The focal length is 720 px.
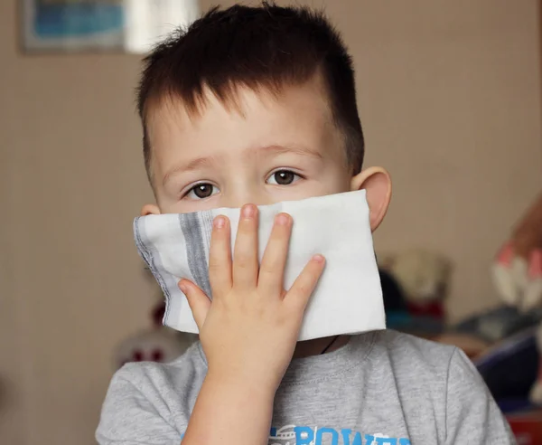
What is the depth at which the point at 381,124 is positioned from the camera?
290cm

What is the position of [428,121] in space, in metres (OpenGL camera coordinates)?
(0.63, 0.40, -2.89)

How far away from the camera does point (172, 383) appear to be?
2.96 feet

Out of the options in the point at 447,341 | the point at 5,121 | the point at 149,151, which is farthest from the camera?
the point at 5,121

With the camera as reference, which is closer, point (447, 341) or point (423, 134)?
point (447, 341)

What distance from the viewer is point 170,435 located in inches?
32.8

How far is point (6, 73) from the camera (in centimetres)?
287

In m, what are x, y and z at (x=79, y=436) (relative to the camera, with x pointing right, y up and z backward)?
(-0.76, -0.85, -2.88)

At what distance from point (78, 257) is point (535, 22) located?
2045 mm

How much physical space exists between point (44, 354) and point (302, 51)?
2302 millimetres

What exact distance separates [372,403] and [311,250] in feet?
0.71

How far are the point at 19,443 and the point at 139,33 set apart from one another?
170cm

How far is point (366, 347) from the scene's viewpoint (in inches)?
36.1

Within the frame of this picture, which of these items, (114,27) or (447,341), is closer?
(447,341)

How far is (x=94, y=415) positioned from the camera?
290 cm

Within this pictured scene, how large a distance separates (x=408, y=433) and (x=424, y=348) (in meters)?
0.15

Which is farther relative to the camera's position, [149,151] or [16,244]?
[16,244]

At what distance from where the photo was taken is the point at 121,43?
289 centimetres

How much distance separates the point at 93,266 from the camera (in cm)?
288

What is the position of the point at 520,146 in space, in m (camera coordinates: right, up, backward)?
(0.99, 0.30, -2.88)

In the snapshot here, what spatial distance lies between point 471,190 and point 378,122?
455 mm

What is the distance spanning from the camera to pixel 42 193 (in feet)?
9.45

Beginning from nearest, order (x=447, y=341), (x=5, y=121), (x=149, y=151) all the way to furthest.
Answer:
(x=149, y=151), (x=447, y=341), (x=5, y=121)
